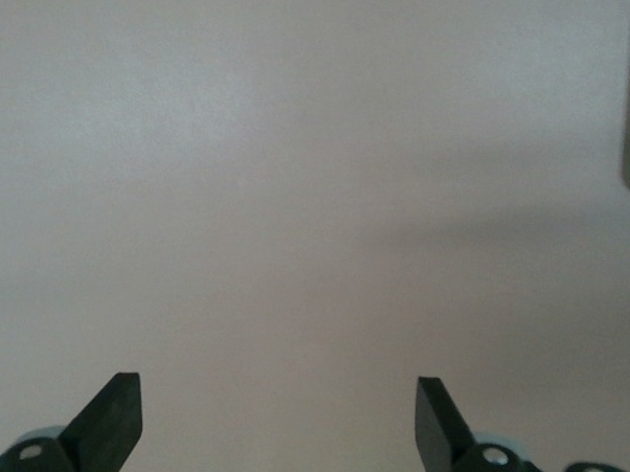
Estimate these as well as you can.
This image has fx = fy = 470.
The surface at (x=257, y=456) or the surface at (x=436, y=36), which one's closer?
surface at (x=436, y=36)
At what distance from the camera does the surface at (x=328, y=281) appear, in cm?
61.0
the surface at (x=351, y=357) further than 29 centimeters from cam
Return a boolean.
True
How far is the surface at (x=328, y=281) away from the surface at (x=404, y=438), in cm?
25.4
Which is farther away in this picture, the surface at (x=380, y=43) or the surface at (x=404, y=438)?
surface at (x=404, y=438)
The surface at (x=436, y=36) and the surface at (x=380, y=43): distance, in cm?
6.7
